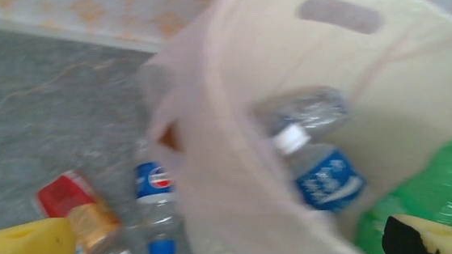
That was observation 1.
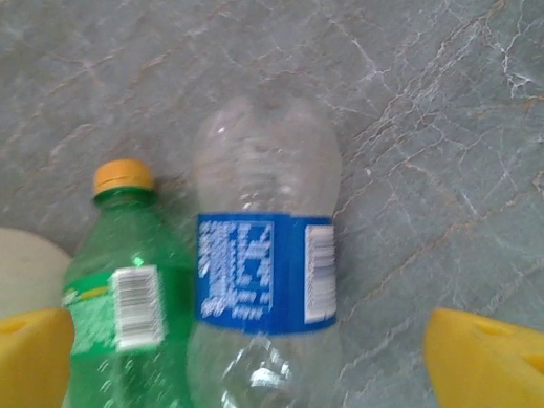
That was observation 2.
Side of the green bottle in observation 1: right.
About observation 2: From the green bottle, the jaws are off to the right as seen in the photo.
